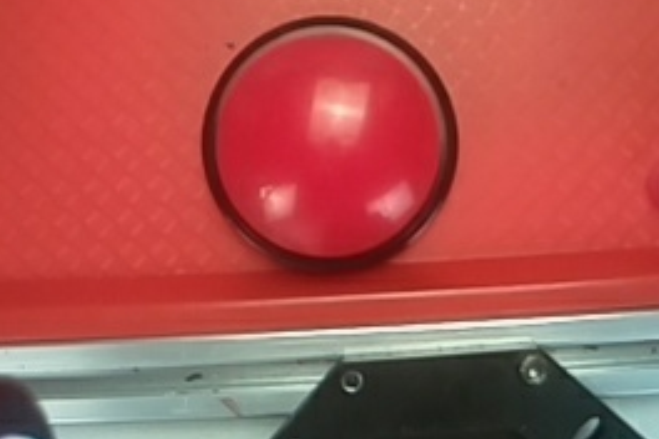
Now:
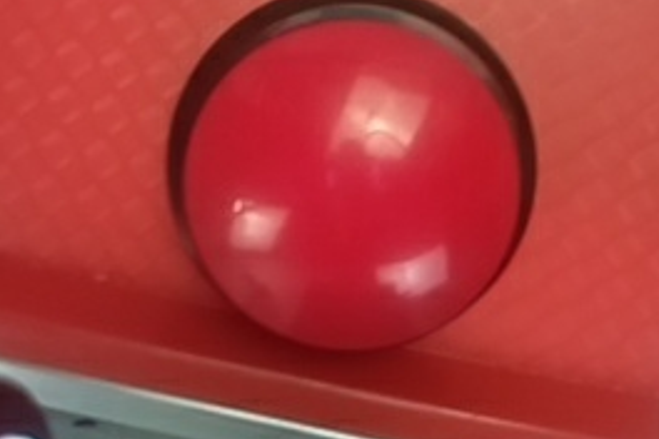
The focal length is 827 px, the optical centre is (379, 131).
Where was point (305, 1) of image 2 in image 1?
[266, 39]
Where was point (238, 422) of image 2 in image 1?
[301, 339]
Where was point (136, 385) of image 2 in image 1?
[223, 333]
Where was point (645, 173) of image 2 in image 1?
[531, 93]
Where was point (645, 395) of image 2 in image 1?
[583, 250]
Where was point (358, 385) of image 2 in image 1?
[376, 290]
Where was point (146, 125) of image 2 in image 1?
[185, 156]
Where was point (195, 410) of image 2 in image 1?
[269, 340]
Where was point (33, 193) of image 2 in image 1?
[120, 224]
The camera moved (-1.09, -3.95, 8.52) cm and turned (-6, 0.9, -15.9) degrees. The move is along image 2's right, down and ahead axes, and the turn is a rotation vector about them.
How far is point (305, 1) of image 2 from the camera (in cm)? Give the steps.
Match in image 1: (266, 39)
Lens distortion: small
With the camera's turn undone = (266, 39) rotated by (6, -0.9, 15.9) degrees = (293, -79)
Shift in y = -79 - 1 = -80 px
Pixels from centre = -79 - 131 = -210 px
Depth = (focal length * move down - pixels from centre * move ahead) / shift = (827 * (-3.95) - (-210) * 8.52) / (-80) = (-3266.65 - (-1789.2)) / (-80) = -1477.45 / (-80) = 18.5 cm
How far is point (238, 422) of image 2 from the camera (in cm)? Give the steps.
Match in image 1: (301, 339)
Lens distortion: small
With the camera's turn undone = (301, 339) rotated by (6, -0.9, 15.9) degrees = (248, 220)
Shift in y = 220 - 422 = -202 px
Pixels from centre = 220 - 131 = 89 px
Depth = (focal length * move down - pixels from centre * move ahead) / shift = (827 * (-3.95) - 89 * 8.52) / (-202) = (-3266.65 - 758.28) / (-202) = -4024.93 / (-202) = 19.9 cm
